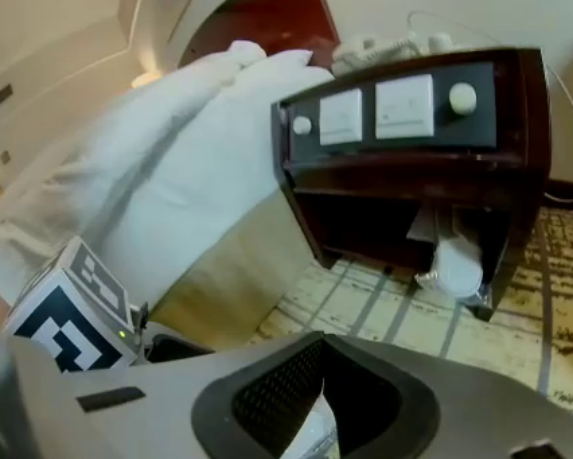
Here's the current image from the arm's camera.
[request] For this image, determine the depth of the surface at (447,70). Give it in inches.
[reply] About 6.9 in
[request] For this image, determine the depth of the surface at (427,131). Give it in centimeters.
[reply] About 21.7 cm
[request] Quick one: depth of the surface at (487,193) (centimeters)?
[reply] About 18.8 cm
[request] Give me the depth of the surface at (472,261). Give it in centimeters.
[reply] About 27.8 cm
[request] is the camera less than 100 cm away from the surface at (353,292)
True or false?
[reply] True
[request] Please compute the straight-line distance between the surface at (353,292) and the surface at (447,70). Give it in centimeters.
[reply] About 53.4 cm
